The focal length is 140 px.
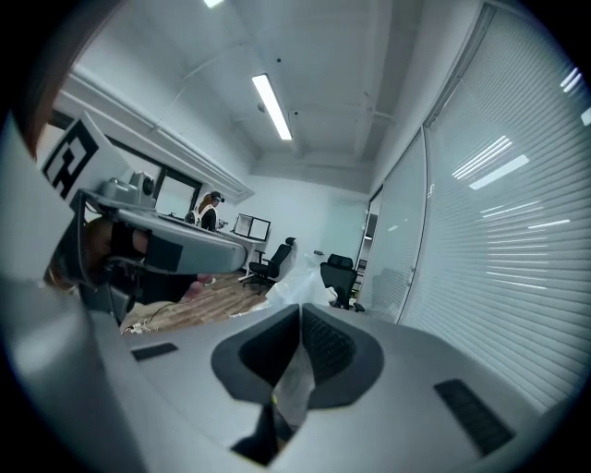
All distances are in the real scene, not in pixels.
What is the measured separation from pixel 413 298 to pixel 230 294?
2431mm

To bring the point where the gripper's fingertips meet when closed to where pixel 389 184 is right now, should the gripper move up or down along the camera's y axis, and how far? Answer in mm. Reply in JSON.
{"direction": "up", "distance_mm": 722}

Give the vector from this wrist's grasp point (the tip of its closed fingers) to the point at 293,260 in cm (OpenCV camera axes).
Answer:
(-10.4, 49.9, 288.7)

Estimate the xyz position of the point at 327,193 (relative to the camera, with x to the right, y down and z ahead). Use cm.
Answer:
(64.7, -91.9, 298.9)

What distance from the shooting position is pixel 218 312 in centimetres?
153.3

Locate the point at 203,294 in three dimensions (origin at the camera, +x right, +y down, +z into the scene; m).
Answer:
(-1.455, 0.915, 1.801)

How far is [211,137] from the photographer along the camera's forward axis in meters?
2.194

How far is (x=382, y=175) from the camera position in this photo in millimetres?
1966

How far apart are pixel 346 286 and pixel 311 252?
1.300 meters

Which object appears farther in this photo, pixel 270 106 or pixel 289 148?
pixel 289 148

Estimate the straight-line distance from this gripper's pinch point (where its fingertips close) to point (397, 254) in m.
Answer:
1.231

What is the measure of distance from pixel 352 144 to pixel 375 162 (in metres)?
0.658

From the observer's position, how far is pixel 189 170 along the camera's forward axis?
2.156m

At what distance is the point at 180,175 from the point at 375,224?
4141 millimetres

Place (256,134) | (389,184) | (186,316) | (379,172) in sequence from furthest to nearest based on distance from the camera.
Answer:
(256,134)
(379,172)
(389,184)
(186,316)

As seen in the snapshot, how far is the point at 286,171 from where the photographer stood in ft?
10.909

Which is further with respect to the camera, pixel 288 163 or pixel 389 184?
pixel 288 163

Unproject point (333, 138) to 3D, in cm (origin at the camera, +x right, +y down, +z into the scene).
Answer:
(79.3, -216.1, 269.2)

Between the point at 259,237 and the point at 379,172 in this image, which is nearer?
the point at 379,172

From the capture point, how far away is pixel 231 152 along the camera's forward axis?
2.804m

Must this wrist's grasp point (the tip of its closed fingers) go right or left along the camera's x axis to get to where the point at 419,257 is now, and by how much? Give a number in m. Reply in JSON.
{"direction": "right", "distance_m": 0.762}

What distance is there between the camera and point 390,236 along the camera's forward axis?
125.8 cm

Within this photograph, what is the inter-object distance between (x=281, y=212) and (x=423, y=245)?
9.286 ft

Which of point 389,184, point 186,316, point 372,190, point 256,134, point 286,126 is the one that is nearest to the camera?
point 186,316

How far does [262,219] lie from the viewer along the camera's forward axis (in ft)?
9.948

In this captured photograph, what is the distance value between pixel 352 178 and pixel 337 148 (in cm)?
86.9

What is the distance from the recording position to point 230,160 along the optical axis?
9.388 feet
